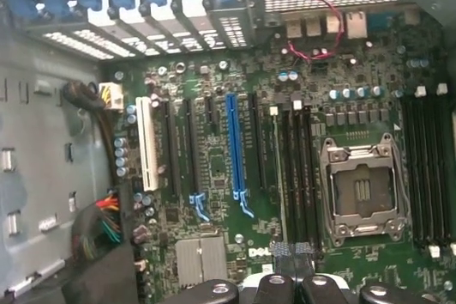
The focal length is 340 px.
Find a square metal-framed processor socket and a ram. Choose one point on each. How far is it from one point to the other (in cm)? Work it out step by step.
Square metal-framed processor socket: pixel (360, 191), depth ≈ 32.4 cm
Ram: pixel (280, 176), depth ≈ 30.4 cm
Difference in the image plane ≈ 7.9 cm
Depth difference = 32.4 - 30.4 = 2.0 cm
Total distance = √(difference in the image plane² + depth difference²) = √(7.9² + 2.0²) = 8.1 cm
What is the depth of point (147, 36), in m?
0.26
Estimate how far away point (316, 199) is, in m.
0.33
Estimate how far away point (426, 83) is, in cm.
32.6
